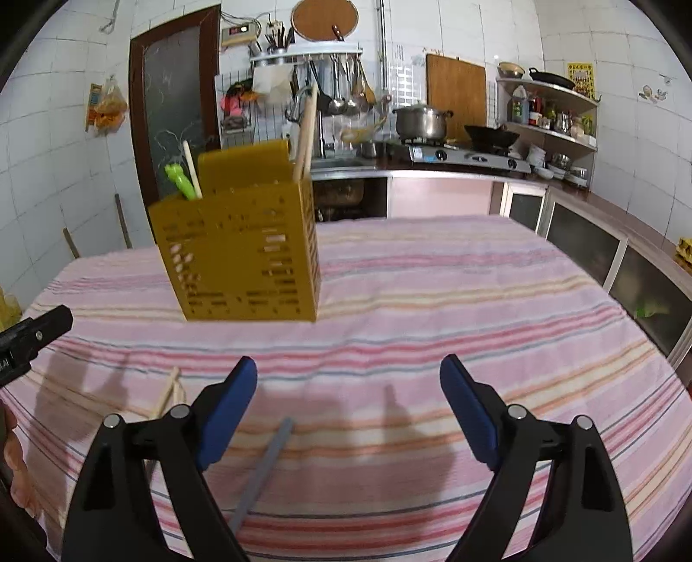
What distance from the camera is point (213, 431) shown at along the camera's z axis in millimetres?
66

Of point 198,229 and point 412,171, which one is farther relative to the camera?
point 412,171

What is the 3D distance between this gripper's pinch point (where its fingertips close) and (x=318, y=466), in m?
0.078

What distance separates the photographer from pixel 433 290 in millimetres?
282

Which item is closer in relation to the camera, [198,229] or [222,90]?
[198,229]

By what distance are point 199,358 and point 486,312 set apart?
0.920 feet

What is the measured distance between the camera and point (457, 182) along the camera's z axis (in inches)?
41.27

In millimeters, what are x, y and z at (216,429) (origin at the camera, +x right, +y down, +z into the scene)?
(-42, 46, 69)

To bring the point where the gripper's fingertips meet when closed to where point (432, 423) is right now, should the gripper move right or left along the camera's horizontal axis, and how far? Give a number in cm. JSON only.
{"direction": "right", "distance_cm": 5.7}

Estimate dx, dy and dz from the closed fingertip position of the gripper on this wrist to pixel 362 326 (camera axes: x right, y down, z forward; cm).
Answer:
(1.3, 0.2, 11.1)

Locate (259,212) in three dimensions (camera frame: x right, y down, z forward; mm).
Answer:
(-70, -57, 200)

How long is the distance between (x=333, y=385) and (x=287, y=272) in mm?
105

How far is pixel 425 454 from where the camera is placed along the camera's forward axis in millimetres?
139

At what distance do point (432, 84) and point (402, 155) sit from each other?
0.663 metres

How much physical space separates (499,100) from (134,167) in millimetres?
2457

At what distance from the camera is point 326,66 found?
1.061 meters

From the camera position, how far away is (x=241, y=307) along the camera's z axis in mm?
247

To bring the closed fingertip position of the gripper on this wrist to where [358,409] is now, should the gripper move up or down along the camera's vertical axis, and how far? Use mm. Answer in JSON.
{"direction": "down", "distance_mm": 51}

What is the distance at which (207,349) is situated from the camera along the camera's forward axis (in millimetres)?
220

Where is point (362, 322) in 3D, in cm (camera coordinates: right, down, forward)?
(1.4, 3.6, 24.4)

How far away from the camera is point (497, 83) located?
1.193 metres

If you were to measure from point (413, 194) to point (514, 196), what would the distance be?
548 mm

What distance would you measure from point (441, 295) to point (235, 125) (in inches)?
52.95

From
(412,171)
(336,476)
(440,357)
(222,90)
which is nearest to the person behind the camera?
(336,476)

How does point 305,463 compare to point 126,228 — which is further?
point 126,228

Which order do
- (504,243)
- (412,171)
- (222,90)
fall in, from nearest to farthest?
(504,243) < (412,171) < (222,90)

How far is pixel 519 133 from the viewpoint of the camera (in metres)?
1.347
